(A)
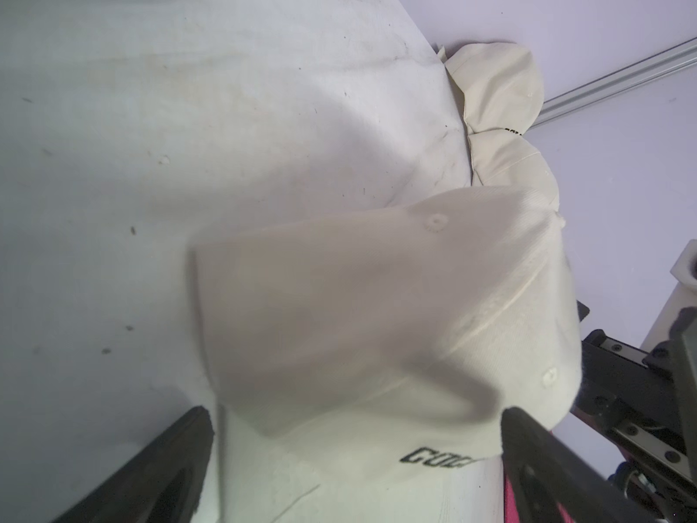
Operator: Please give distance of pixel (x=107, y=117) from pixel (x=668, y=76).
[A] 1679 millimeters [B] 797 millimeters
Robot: B
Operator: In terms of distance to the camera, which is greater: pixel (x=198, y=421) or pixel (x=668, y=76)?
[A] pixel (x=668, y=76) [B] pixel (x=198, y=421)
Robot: A
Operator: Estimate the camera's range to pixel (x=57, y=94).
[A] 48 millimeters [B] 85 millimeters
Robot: B
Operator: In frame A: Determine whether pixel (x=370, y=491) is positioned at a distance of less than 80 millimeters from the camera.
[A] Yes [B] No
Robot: B
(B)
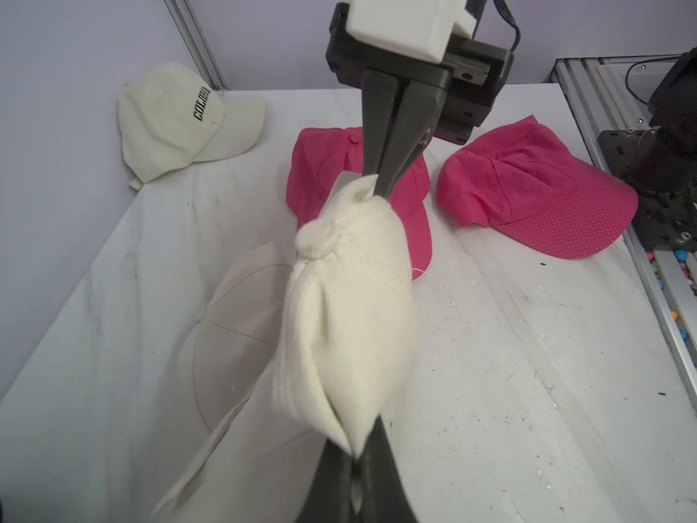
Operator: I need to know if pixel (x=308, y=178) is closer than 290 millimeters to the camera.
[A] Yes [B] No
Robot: B
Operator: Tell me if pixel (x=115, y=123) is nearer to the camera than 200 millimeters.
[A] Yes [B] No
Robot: B
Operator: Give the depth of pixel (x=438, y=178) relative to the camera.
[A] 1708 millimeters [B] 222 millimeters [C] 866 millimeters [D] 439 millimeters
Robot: D
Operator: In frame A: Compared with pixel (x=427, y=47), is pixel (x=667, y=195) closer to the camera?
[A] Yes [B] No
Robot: B
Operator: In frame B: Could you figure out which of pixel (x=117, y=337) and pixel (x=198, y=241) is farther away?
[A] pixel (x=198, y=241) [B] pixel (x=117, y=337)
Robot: A
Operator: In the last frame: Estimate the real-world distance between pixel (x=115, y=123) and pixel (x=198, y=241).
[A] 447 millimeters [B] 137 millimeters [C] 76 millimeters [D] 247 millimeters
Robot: D
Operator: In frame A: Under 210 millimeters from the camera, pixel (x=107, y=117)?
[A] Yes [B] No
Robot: A
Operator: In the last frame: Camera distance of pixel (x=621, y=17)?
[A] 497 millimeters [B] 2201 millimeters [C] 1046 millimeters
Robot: A
